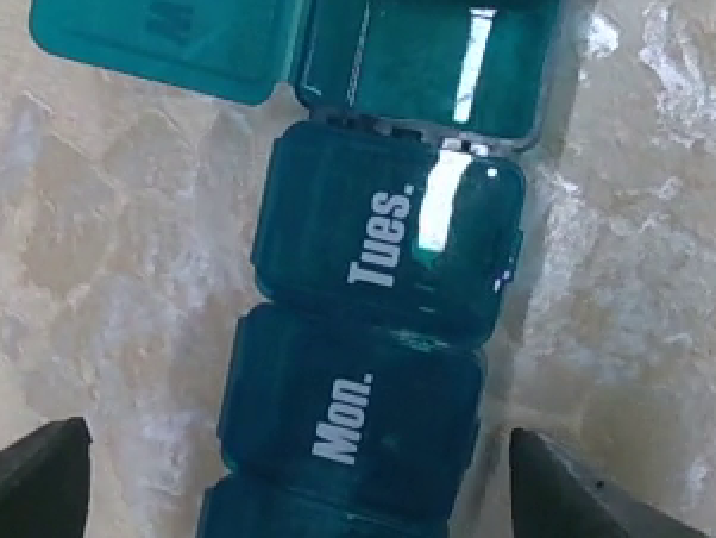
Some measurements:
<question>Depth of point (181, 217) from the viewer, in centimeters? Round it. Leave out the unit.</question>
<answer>17</answer>
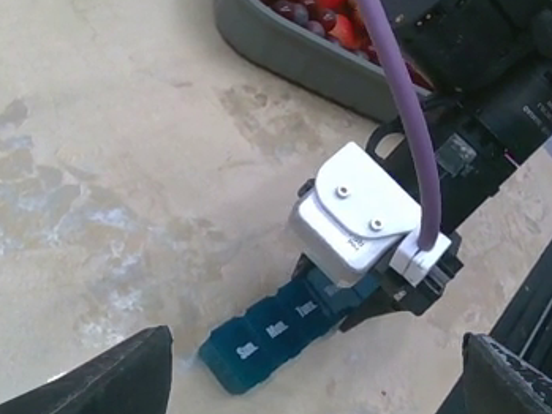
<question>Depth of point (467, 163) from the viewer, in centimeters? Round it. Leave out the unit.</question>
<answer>30</answer>
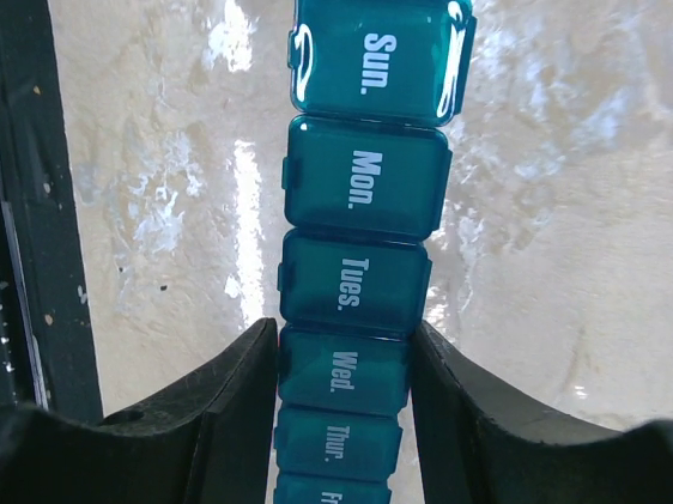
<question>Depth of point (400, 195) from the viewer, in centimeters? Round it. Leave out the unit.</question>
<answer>12</answer>
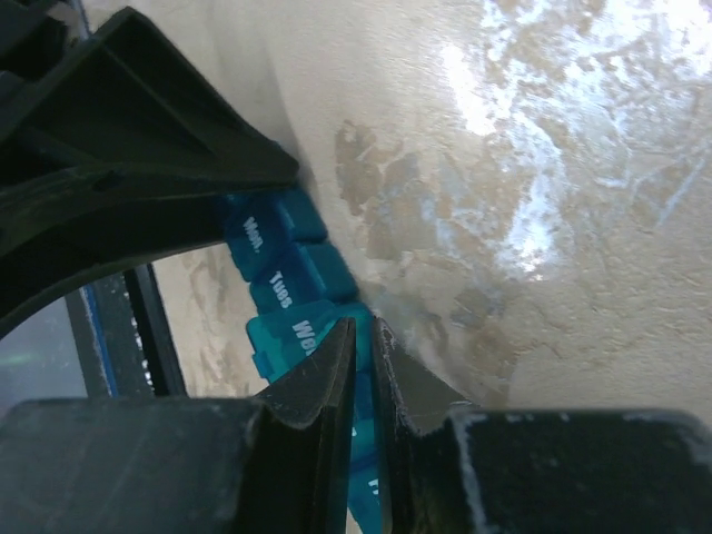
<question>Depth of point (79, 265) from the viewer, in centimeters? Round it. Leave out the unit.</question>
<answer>16</answer>
